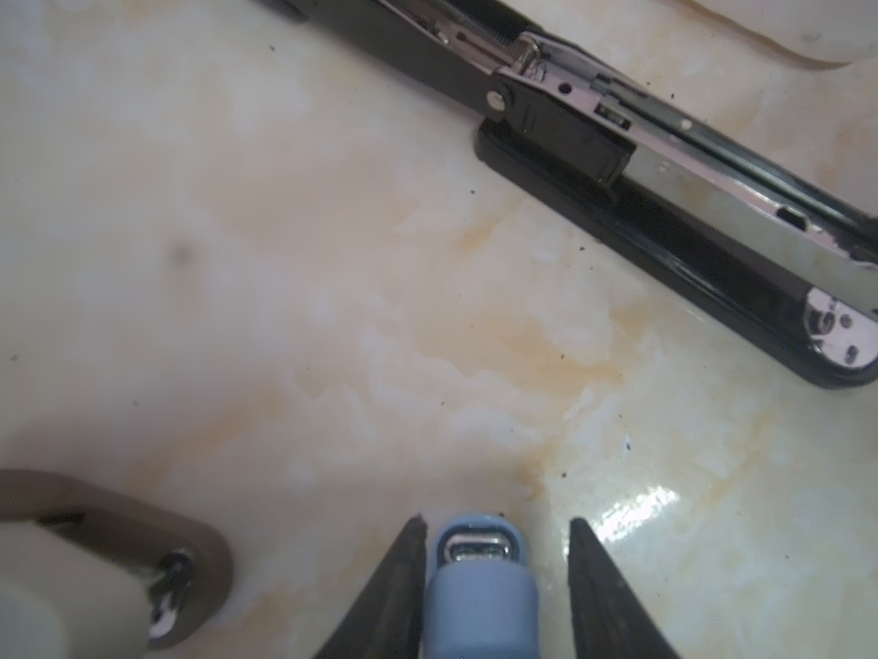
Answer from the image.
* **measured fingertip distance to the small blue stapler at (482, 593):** 18 mm.
